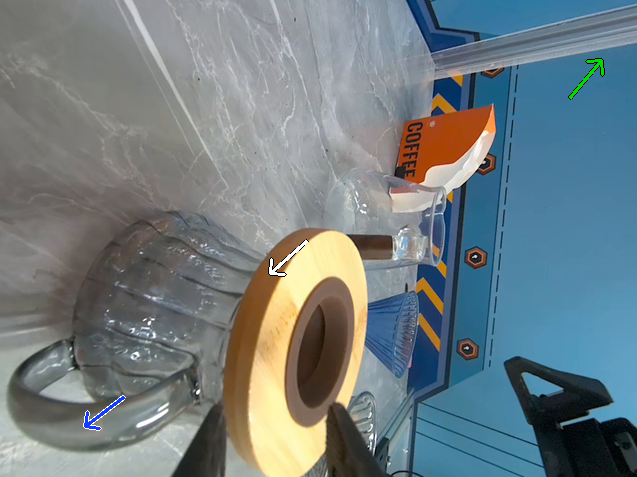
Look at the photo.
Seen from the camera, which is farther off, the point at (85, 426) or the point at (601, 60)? the point at (601, 60)
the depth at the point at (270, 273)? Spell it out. eleven centimetres
